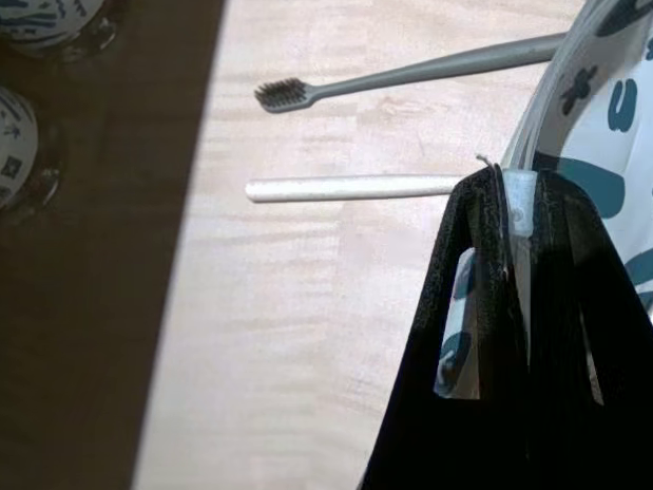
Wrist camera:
The range from the camera to the pale white toothbrush at (354, 188) is 315 mm.
The Euclidean distance from the grey toothbrush at (404, 76) to the table at (287, 267) measures 104 mm.
Looking through the camera, the grey toothbrush at (404, 76) is about 320 mm away.
The direct distance between the pale white toothbrush at (354, 188) and point (368, 42) works out to 75 mm.
Measured from the camera, point (32, 61) is 389 mm away.
The range from the camera to point (362, 153) is 323 mm.
